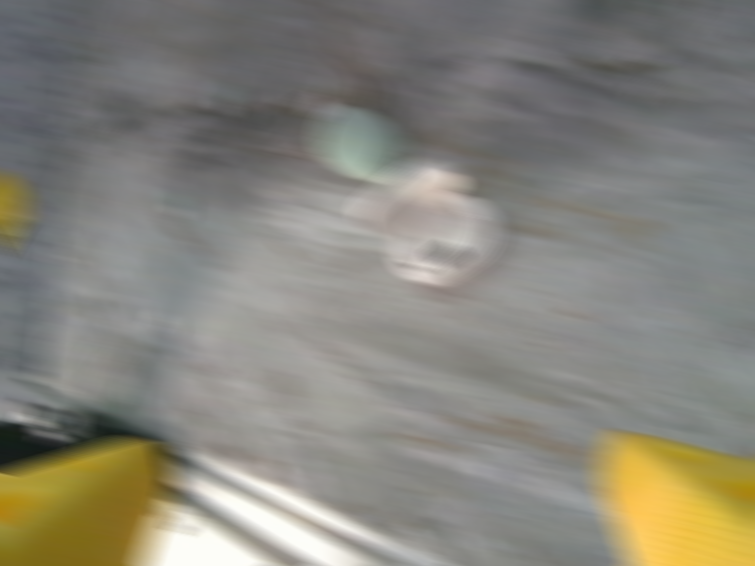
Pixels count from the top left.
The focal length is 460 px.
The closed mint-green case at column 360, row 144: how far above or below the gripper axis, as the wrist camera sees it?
up by 0.028 m
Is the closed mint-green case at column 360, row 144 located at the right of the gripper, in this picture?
nope
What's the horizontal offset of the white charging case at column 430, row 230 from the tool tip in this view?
right by 0.029 m
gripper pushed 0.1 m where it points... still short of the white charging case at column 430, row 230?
yep
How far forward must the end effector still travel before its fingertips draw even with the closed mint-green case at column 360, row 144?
0.229 m
